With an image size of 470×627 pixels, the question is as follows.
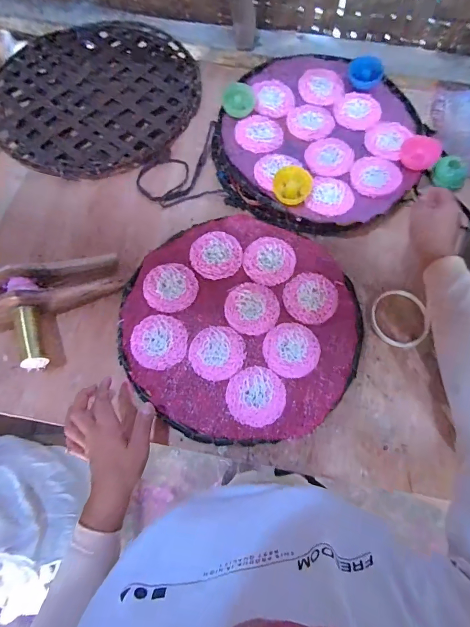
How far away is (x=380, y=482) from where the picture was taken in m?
0.45

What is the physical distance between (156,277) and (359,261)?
0.32 m

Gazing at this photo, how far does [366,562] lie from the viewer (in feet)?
0.78

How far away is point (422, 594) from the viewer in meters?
0.20

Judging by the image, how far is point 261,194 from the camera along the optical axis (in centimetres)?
56.7

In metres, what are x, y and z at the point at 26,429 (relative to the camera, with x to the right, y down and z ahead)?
(-0.672, 0.376, 1.145)

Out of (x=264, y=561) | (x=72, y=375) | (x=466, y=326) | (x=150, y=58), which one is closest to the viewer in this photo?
(x=264, y=561)

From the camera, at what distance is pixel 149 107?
2.278 feet

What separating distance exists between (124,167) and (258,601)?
0.65m

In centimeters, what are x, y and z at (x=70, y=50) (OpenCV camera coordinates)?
(-34.7, -55.7, 77.6)

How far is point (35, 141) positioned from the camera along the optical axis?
2.208 ft

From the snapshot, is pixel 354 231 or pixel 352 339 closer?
pixel 352 339

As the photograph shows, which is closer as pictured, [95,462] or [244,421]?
[95,462]

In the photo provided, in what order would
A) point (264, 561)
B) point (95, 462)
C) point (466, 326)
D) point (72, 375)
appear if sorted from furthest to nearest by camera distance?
point (72, 375) → point (95, 462) → point (466, 326) → point (264, 561)

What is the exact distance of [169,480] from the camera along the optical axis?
1.30 m

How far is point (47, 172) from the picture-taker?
651 millimetres

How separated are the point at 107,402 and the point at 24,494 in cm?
82.1

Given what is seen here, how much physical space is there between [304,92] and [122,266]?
1.512 ft

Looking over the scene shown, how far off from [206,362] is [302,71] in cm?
57.6

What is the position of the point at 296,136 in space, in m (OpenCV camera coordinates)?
(0.106, -0.302, 0.606)

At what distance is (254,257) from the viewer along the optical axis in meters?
0.56

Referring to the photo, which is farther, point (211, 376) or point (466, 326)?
point (211, 376)

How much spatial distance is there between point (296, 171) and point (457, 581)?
52.4cm
